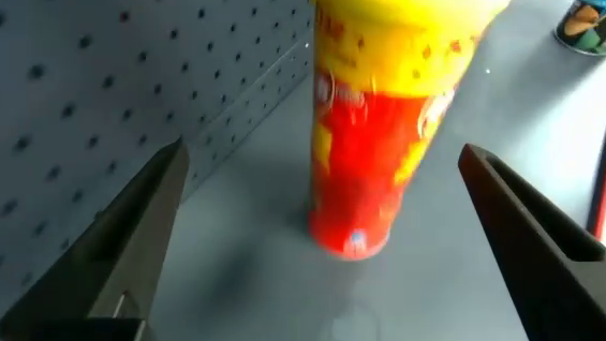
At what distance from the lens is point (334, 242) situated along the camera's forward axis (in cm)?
25.2

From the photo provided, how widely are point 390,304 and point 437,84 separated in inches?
6.79

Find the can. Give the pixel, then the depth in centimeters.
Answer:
(380,132), 15.5 centimeters

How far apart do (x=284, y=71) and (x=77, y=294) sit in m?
0.315

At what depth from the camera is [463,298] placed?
251mm

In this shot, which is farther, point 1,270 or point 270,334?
point 270,334

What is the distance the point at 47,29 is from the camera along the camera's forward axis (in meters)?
0.162

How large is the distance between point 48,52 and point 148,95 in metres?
0.066

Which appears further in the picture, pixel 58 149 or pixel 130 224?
pixel 58 149

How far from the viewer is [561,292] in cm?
7.7

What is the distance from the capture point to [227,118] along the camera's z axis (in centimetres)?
30.8

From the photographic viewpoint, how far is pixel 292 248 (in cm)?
27.8

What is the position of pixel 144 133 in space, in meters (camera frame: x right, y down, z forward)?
(-0.108, -0.025, 0.238)

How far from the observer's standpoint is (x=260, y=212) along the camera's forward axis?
0.298 m

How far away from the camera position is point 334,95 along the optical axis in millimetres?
152

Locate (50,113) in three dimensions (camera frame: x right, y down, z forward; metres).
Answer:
(-0.130, -0.030, 0.179)

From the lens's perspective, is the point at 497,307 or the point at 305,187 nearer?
the point at 497,307

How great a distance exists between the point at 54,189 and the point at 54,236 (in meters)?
0.033
